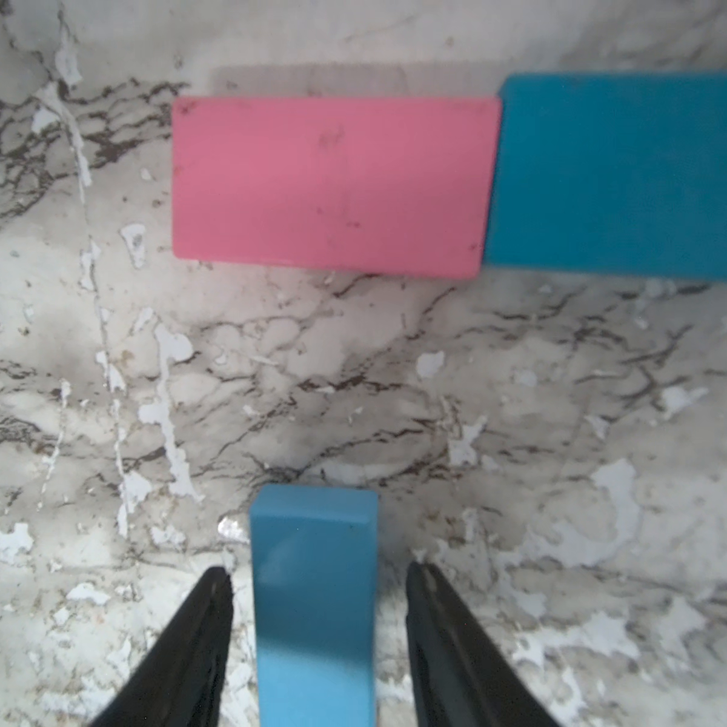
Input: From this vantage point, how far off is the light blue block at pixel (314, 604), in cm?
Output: 9.1 cm, roughly.
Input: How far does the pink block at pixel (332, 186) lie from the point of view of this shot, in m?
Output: About 0.076 m.
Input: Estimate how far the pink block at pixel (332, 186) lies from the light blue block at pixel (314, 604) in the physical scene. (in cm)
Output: Around 8.2 cm, point to point.
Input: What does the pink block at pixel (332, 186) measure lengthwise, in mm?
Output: I'd put the pink block at pixel (332, 186) at 60 mm.
